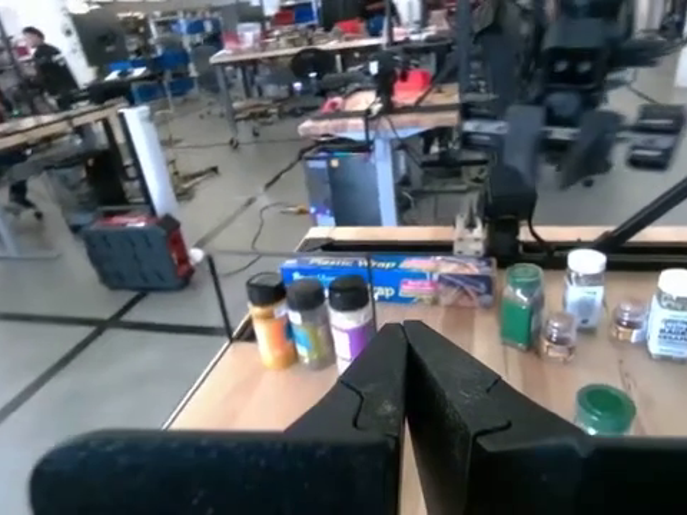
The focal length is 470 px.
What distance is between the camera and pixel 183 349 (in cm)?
202.5

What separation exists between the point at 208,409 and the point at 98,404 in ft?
5.062

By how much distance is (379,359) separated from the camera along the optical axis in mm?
82

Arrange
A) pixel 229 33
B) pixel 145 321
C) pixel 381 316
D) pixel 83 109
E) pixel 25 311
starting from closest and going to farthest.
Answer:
pixel 381 316 → pixel 145 321 → pixel 25 311 → pixel 83 109 → pixel 229 33

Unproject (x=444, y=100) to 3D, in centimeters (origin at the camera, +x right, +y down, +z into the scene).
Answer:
(47.9, -74.3, 219.0)

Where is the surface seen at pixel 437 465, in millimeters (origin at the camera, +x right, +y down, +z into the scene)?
(16, 34, 76)

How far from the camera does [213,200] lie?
3.691 meters

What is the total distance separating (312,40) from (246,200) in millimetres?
1836

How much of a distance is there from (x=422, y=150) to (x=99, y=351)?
7.301 feet

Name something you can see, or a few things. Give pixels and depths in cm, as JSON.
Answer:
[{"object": "blue wrap box", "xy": [387, 275], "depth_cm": 71.7}]

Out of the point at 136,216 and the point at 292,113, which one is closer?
the point at 136,216

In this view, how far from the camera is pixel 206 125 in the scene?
5.347m

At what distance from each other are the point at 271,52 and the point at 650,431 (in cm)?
460.6

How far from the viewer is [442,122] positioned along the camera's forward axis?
201.8 cm

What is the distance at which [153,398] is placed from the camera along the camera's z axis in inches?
69.62

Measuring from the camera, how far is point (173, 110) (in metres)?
5.362

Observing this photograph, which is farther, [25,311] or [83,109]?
[83,109]

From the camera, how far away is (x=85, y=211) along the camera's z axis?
10.770ft
